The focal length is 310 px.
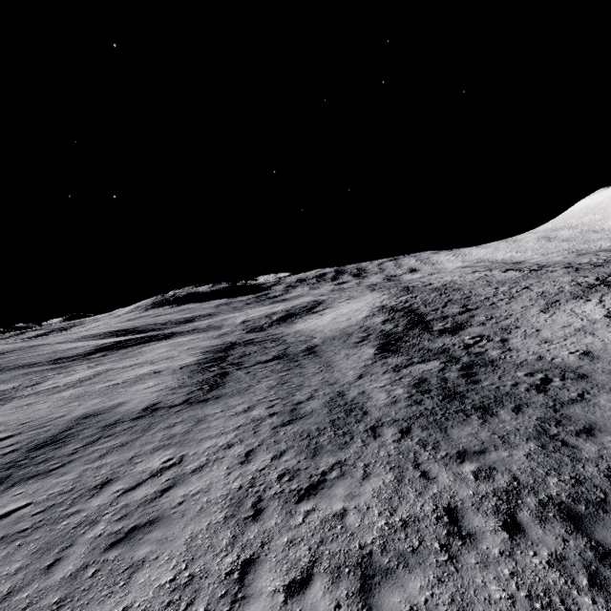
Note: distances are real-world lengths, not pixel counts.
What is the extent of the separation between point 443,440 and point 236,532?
6141 millimetres

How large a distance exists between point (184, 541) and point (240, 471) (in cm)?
240

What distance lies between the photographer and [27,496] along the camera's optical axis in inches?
346

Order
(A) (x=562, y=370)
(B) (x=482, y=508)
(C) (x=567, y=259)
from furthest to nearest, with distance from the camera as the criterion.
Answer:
(C) (x=567, y=259) > (A) (x=562, y=370) > (B) (x=482, y=508)

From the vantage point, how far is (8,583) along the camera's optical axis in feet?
19.3

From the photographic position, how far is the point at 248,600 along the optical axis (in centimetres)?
493

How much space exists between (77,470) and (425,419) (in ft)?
38.1

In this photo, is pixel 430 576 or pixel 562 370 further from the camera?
pixel 562 370

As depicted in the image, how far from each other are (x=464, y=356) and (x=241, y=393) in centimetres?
1299

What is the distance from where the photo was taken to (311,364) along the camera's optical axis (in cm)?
1995

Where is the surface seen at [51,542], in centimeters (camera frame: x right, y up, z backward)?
(-569, -531, -683)

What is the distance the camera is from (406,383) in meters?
14.5

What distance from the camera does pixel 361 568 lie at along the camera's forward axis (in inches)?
207

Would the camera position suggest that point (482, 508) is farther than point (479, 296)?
No

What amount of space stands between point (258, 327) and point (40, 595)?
121 ft

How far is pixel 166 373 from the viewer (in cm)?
2120

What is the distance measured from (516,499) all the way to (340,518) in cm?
369

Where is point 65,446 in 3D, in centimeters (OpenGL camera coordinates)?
(-938, -550, -1193)

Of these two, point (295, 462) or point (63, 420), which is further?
point (63, 420)

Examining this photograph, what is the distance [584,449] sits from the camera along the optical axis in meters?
7.88

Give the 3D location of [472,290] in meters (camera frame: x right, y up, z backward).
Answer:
(20.79, 1.85, -38.12)

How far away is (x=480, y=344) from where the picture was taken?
19.9 meters

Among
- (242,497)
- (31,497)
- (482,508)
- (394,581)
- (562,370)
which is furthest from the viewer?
(562,370)
